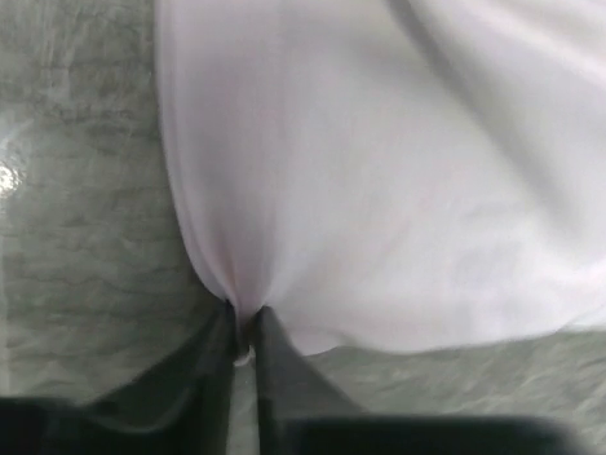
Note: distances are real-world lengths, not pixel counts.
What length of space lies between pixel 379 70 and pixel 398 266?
0.061 metres

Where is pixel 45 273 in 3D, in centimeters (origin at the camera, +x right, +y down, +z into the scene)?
(-6.7, 1.2, 12.6)

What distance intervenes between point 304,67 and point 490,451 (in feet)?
0.378

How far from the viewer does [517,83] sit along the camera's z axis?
15.2 centimetres

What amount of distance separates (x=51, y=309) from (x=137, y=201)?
0.038 meters

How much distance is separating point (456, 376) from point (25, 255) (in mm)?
158

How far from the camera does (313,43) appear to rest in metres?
0.131

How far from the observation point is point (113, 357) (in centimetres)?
14.1

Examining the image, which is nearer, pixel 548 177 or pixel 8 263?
pixel 8 263

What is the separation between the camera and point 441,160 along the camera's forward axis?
0.158 m

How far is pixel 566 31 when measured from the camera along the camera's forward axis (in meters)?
0.154

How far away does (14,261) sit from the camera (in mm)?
122

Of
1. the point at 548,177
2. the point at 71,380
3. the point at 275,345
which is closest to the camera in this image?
the point at 275,345

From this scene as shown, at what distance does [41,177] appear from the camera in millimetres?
118

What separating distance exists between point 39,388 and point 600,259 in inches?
7.81

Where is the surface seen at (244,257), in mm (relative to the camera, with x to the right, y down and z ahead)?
(-17, 9, 144)

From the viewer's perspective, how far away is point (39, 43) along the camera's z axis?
10.8cm

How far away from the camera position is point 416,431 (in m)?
0.033

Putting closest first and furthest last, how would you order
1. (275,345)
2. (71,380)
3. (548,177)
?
1. (275,345)
2. (71,380)
3. (548,177)

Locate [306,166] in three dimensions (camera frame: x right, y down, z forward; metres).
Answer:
(0.001, -0.017, 0.142)

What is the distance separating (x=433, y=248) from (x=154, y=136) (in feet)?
0.311

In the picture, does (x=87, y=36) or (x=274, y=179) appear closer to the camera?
(x=87, y=36)

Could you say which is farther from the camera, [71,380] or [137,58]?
[71,380]
